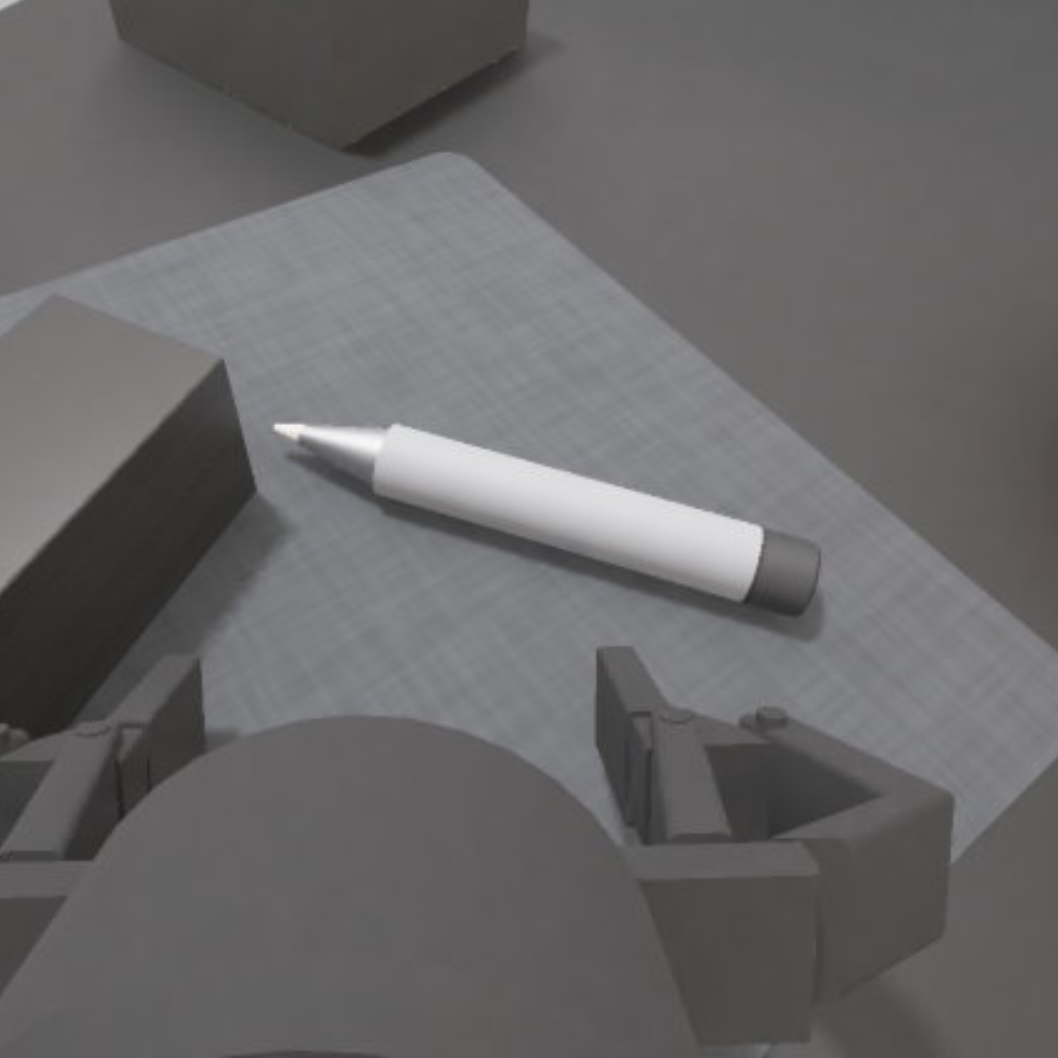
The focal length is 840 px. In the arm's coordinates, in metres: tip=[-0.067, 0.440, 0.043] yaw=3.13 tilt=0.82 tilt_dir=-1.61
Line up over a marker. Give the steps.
Marker: pixel (575, 512)
Going straight down, the gripper lands at: (402, 730)
Error right in the image ~ 0.038 m
Error up in the image ~ 0.044 m
Image right, in the arm's axes = (cos(yaw), sin(yaw)) = (cos(3.13), sin(3.13)) = (-1.000, 0.012)
Image up, in the arm's axes = (-sin(yaw), cos(yaw)) = (-0.012, -1.000)
Move = error right * image right + error up * image up = 0.038 * (-1.000, 0.012) + 0.044 * (-0.012, -1.000) = (-0.039, -0.044) m
Goal = tip + move = (-0.067, 0.440) + (-0.039, -0.044) = (-0.106, 0.396) m
Length of the move = sqrt((-0.039)**2 + (-0.044)**2) = 0.059 m
Lined up already (within 0.02 m)? 0.059 >= 0.02, so no
